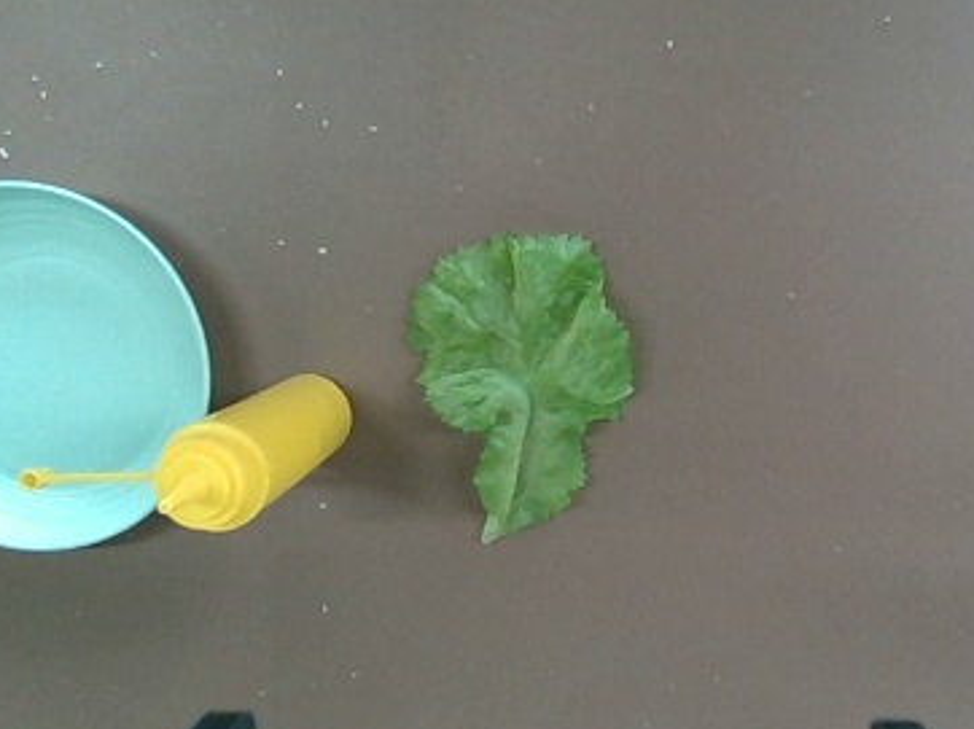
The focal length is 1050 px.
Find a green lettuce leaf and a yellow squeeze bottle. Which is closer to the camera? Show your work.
Green lettuce leaf: at (517, 340), depth ≈ 55.8 cm
Yellow squeeze bottle: at (232, 461), depth ≈ 42.8 cm
Comparison: 42.8 < 55.8
Closer to the camera: yellow squeeze bottle
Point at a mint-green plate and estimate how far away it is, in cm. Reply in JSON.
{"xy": [22, 332], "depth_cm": 56.7}
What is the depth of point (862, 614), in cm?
58.7
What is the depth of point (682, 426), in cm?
57.4
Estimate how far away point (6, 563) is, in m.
0.591
